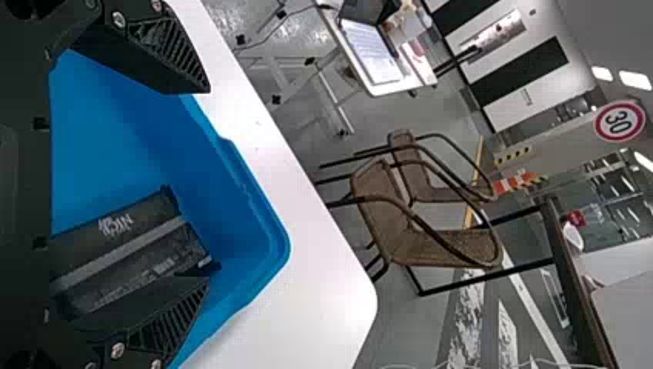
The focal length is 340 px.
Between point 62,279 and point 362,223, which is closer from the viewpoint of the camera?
point 62,279

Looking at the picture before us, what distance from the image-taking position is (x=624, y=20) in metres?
4.894

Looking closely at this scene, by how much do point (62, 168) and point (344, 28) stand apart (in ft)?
3.172

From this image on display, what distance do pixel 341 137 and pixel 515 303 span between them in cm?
326.0

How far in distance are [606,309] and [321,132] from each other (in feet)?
5.266

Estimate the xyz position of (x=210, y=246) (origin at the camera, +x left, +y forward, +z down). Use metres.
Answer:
(0.116, 0.318, 0.061)

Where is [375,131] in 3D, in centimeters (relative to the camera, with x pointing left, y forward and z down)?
(-36.7, 283.8, -43.8)

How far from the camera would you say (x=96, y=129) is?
0.926 feet

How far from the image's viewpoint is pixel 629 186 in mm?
8365

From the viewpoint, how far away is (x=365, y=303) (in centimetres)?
48.1

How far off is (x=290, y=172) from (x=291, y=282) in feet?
0.503

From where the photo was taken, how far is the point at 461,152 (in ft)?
6.552

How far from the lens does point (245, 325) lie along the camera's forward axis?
0.328m

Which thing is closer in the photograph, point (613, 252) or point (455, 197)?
point (455, 197)

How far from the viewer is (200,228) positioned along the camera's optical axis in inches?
12.41

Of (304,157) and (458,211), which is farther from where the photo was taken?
(458,211)

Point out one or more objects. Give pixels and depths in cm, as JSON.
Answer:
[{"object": "black package", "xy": [116, 239], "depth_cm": 23.0}]

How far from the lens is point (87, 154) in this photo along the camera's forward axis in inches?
10.57
